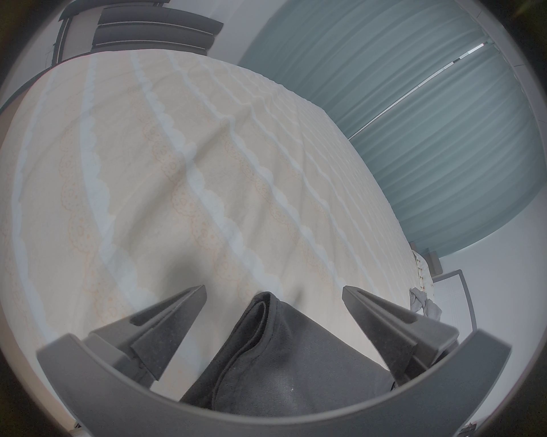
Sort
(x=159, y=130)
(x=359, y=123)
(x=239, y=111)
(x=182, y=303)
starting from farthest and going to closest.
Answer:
(x=359, y=123) → (x=239, y=111) → (x=159, y=130) → (x=182, y=303)

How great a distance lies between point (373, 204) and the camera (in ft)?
1.626

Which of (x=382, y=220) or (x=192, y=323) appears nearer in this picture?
(x=192, y=323)

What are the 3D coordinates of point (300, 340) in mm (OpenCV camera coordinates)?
(21, 93, 91)

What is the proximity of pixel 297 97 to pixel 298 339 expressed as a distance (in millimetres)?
834

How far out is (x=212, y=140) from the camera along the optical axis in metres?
0.136

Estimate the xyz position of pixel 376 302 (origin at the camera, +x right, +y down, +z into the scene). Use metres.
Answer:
(0.056, 0.045, 0.063)

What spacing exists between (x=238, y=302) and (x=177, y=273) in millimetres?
46

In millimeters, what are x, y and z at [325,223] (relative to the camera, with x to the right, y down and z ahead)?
(75, 7, 205)

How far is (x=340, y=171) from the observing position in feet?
1.196

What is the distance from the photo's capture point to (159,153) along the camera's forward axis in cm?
9.5

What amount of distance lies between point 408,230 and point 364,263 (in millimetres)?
1584

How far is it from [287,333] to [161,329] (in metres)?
0.080

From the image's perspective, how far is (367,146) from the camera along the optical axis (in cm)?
111.8

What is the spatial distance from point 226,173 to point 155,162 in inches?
2.44

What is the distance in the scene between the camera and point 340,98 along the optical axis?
1031mm

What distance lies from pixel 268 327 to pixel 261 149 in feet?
0.626

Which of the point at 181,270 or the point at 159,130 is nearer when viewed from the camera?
the point at 181,270

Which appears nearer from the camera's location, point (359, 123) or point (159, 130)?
point (159, 130)

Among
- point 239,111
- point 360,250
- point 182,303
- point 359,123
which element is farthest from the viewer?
point 359,123

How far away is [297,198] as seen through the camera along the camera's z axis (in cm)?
18.7

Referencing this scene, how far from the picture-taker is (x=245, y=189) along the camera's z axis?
13.9 cm

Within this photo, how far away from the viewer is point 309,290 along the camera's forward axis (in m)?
0.137
